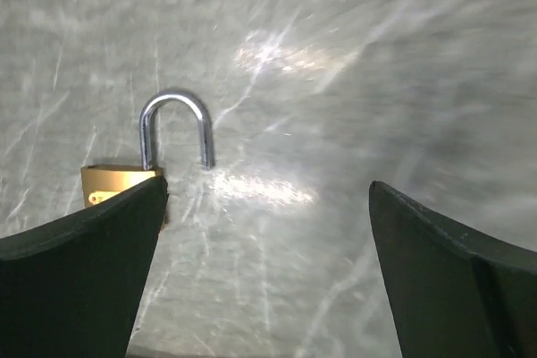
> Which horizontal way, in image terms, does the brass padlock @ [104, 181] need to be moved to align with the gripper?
right
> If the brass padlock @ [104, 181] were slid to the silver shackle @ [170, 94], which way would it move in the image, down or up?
up
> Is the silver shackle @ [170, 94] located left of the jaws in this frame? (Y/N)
Y.
